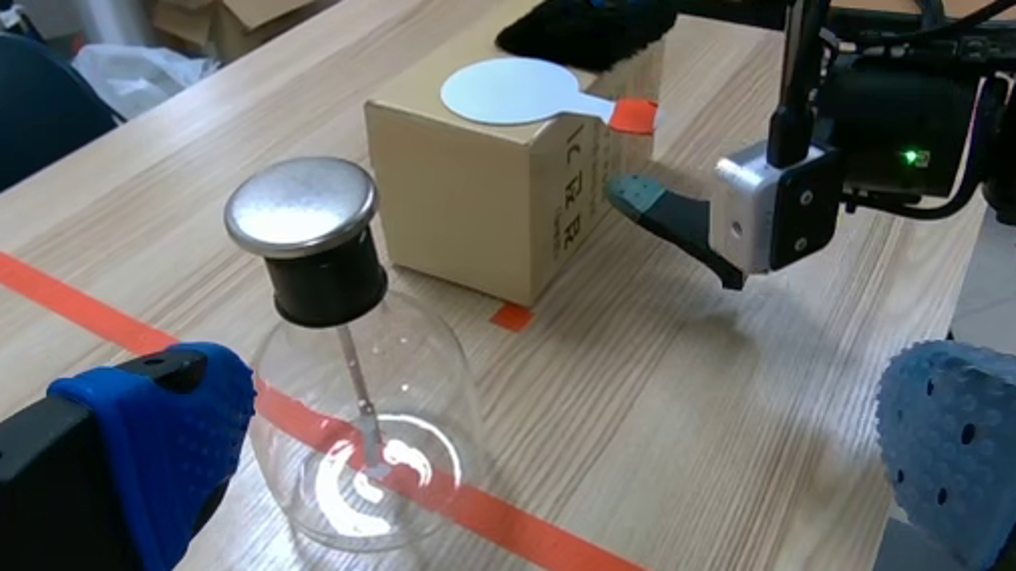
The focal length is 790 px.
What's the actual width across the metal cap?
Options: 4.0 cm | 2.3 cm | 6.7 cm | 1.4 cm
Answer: 4.0 cm
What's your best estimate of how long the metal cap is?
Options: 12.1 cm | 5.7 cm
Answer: 5.7 cm
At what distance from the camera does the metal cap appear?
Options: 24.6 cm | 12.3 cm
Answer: 24.6 cm
